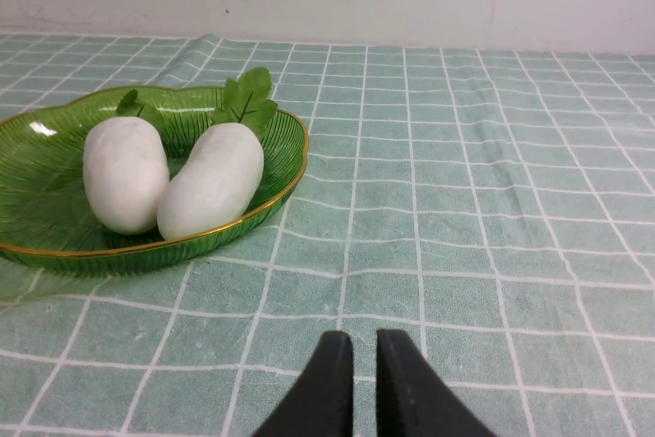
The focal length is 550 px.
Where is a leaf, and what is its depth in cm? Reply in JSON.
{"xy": [248, 108], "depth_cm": 46.4}
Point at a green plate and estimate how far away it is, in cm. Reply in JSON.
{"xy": [19, 211], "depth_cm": 40.4}
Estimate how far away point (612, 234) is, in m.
0.390
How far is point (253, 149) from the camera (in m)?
0.394
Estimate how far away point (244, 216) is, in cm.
35.1
